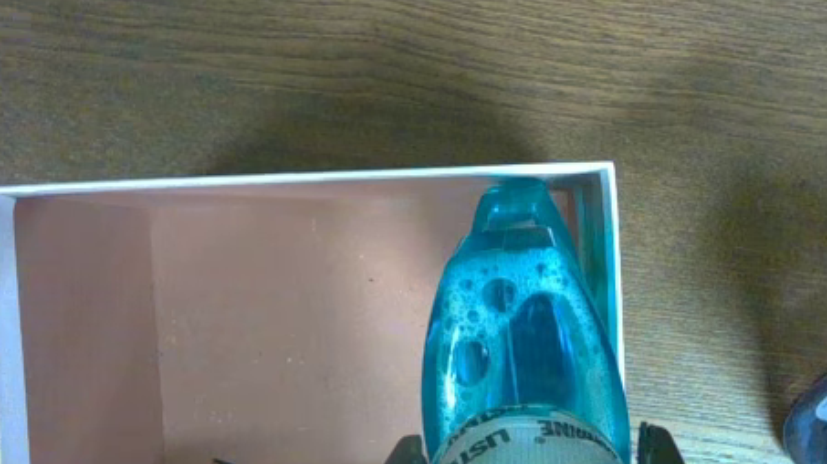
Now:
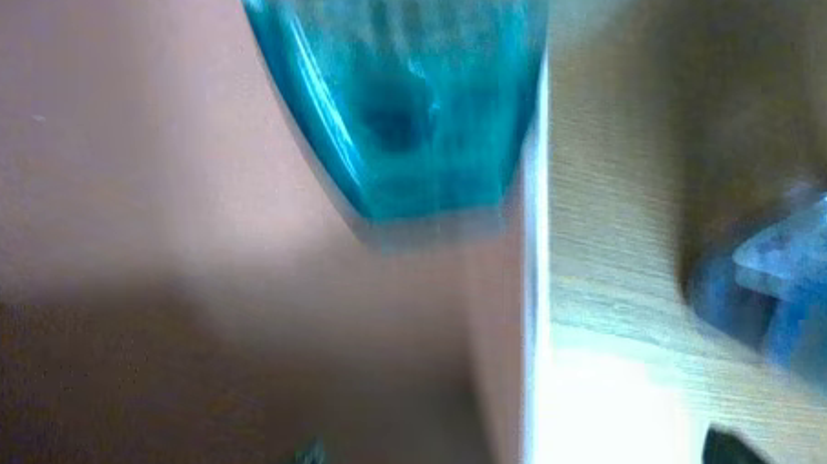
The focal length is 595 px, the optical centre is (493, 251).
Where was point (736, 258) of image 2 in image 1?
[818, 413]
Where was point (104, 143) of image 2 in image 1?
[331, 368]
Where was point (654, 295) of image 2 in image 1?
[754, 449]
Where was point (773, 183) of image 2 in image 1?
out of view
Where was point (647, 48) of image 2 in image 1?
[709, 253]
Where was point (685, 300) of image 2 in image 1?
[783, 452]
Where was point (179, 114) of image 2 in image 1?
[378, 343]
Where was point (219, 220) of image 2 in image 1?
[405, 415]
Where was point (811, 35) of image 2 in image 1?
out of view
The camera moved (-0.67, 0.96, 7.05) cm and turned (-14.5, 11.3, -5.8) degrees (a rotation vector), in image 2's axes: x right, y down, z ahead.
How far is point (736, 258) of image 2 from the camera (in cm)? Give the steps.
In image 1: (818, 413)
Lens distortion: small
Corrected for the turn = (818, 413) rotated by (14.5, -11.3, 5.8) degrees = (661, 275)
Shift in x = 661 - 736 = -75 px
Pixels from centre = 661 - 493 = 168 px
Depth = (focal length · move right - pixels from centre · move ahead) / shift = (595 · (-0.67) - 168 · 7.05) / (-75) = (-398.65 - 1184.4) / (-75) = -1583.05 / (-75) = 21.1 cm
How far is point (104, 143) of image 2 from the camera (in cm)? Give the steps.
In image 1: (331, 368)
Lens distortion: small
Corrected for the turn = (331, 368) rotated by (14.5, -11.3, 5.8) degrees = (195, 195)
Shift in x = 195 - 104 = 91 px
Pixels from centre = 195 - 493 = -298 px
Depth = (focal length · move right - pixels from centre · move ahead) / shift = (595 · (-0.67) - (-298) · 7.05) / 91 = (-398.65 - (-2100.9)) / 91 = 1702.25 / 91 = 18.7 cm
